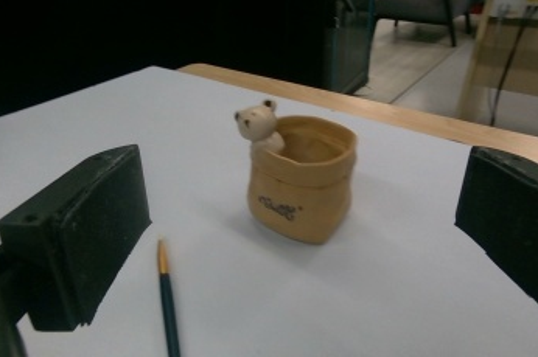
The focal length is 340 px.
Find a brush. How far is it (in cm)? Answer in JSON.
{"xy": [167, 294], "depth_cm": 22.7}
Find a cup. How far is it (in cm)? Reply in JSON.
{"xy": [302, 179], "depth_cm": 22.7}
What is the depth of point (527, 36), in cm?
121.2
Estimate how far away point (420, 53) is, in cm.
288.0
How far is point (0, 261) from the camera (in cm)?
5.8
